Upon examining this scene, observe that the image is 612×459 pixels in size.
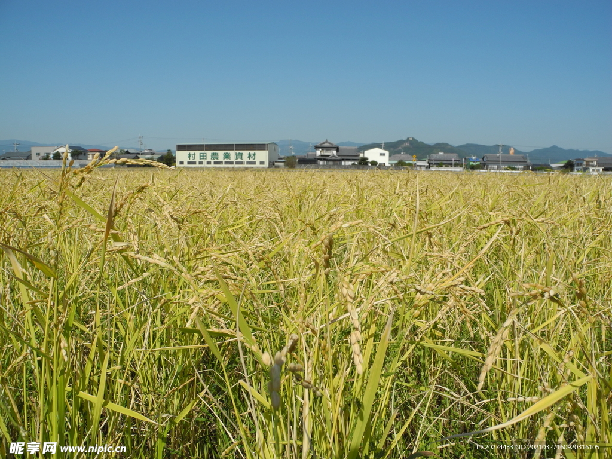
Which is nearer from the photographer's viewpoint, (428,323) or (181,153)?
(428,323)

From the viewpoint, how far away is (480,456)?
100 centimetres

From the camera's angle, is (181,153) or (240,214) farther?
(181,153)

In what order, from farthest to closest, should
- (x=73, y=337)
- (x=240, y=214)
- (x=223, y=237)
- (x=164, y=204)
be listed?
(x=240, y=214), (x=223, y=237), (x=164, y=204), (x=73, y=337)

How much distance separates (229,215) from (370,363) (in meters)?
1.38

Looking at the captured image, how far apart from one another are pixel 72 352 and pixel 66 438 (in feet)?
0.74

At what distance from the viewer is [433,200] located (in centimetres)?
248

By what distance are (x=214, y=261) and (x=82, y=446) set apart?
49 centimetres

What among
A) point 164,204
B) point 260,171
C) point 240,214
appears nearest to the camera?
point 164,204

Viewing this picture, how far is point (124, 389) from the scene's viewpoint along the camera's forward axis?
1.09 meters

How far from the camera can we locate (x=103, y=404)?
2.89 feet

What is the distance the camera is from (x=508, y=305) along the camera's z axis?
1003mm

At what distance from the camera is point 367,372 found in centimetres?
95

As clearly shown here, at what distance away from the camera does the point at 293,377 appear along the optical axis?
0.85 metres

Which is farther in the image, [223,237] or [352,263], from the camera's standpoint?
[223,237]

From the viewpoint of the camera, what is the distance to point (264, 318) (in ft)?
3.82

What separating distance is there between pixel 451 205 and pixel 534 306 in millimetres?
1561

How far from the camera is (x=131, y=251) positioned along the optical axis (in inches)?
40.9

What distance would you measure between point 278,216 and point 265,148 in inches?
2321

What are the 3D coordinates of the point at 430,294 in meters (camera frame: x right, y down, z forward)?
(0.21, 0.11, 0.65)

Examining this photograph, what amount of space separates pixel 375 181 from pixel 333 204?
1.95 meters

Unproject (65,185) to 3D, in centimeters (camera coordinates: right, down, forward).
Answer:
(-49, -9, 80)

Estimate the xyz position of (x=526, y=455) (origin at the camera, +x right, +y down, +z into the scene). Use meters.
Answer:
(0.52, 0.54, 0.93)
